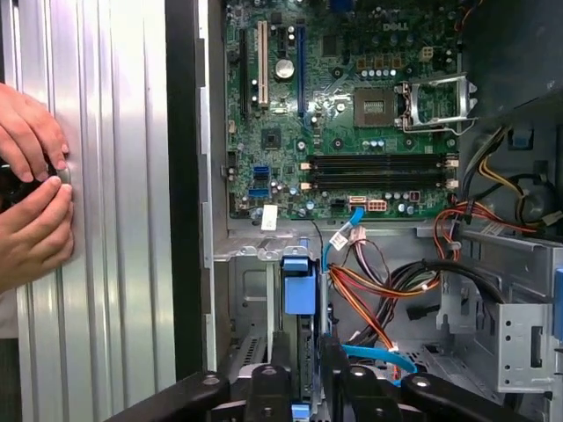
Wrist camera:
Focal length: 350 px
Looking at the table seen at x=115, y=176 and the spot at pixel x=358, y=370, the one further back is the table seen at x=115, y=176.
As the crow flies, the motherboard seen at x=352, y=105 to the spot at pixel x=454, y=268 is 19.1 cm.
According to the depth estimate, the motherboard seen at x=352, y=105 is 36.8 cm from the camera.
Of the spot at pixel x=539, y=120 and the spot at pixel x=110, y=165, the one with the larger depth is the spot at pixel x=110, y=165.
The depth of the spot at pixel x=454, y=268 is 31.3 cm.
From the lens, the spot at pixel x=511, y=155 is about 36.9 cm away.
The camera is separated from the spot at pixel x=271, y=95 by 37.3 cm.
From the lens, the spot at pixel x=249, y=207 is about 38.0 cm away.
